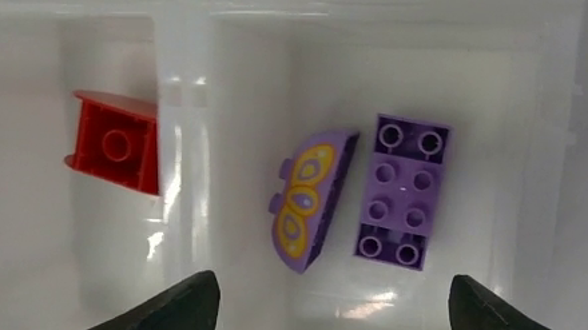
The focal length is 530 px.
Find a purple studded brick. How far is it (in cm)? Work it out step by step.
Position in the image: (401, 193)
Opposite edges: (389, 262), (415, 122)
Span in pixels = sqrt((415 - 389)^2 + (262 - 122)^2) = 142 px
Physical span ≈ 6.1 cm
Distance from the camera = focal length * physical span / span in pixels = 530 * 6.1 / 142 = 22.8 cm
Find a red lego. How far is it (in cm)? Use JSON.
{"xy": [115, 142], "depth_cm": 22.0}
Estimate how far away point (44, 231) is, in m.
0.262
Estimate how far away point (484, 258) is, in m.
0.233
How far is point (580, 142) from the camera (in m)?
0.221
